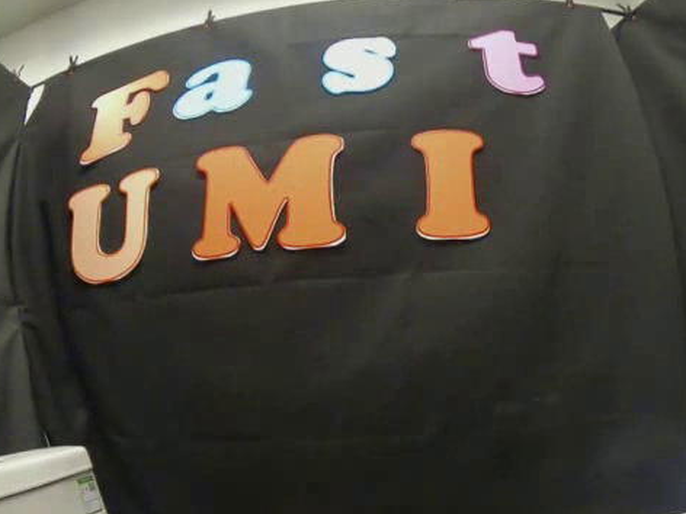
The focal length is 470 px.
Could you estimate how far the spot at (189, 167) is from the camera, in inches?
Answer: Roughly 52.6 inches from the viewpoint.
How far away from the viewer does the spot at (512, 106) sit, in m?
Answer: Estimated at 1.255 metres.
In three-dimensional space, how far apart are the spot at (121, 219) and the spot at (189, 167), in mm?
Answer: It comes to 276 millimetres.
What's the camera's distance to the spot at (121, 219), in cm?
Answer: Depth: 134.3 centimetres.
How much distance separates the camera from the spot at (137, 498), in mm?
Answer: Its depth is about 1192 millimetres.
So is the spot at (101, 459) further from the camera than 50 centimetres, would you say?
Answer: Yep
